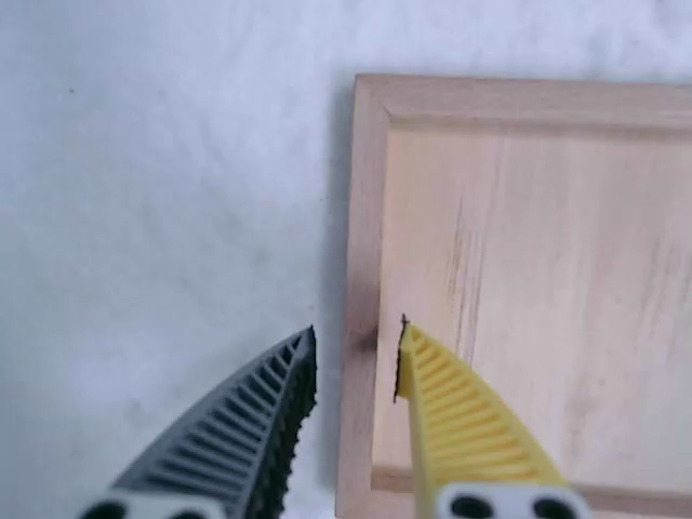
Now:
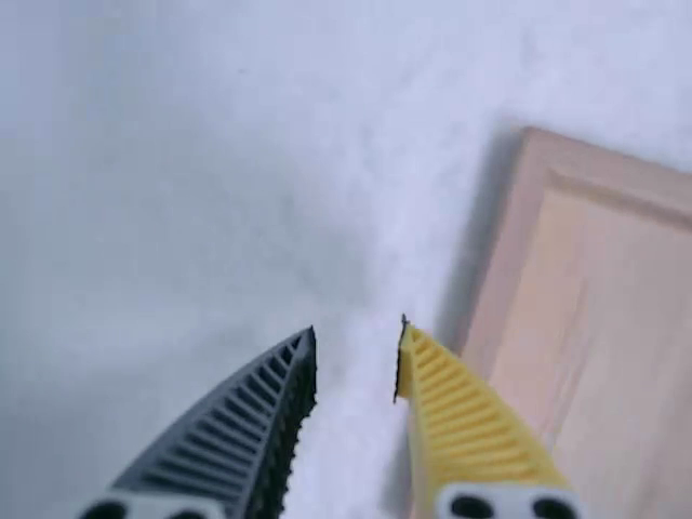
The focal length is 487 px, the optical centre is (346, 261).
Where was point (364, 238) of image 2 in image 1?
[232, 225]
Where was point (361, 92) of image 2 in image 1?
[188, 81]
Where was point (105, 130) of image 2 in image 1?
out of view
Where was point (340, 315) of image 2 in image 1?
[229, 306]
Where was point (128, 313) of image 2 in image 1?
[31, 350]
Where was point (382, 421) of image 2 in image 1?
hidden
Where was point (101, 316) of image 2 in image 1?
[9, 359]
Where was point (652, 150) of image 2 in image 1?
[493, 65]
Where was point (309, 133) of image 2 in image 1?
[149, 135]
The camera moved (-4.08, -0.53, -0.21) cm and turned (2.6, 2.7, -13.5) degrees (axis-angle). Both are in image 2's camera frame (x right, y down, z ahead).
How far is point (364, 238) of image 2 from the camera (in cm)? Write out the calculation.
In image 1: (232, 225)
Lens distortion: small
Without the rotation = (232, 225) rotated by (-2.6, -2.7, 13.5) degrees = (217, 218)
Parallax in x = 217 − 364 = -147 px
Pixels from centre = 217 − 346 = -129 px
Depth = (focal length × move right − pixels from centre × move ahead) / parallax = (487 × (-4.08) − (-129) × (-0.21)) / (-147) = (-1986.96 − 27.09) / (-147) = -2014.05 / (-147) = 13.7 cm
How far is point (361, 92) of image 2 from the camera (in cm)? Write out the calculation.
In image 1: (188, 81)
Lens distortion: small
Without the rotation = (188, 81) rotated by (-2.6, -2.7, 13.5) degrees = (209, 69)
Parallax in x = 209 − 361 = -152 px
Pixels from centre = 209 − 346 = -137 px
Depth = (focal length × move right − pixels from centre × move ahead) / parallax = (487 × (-4.08) − (-137) × (-0.21)) / (-152) = (-1986.96 − 28.77) / (-152) = -2015.73 / (-152) = 13.3 cm
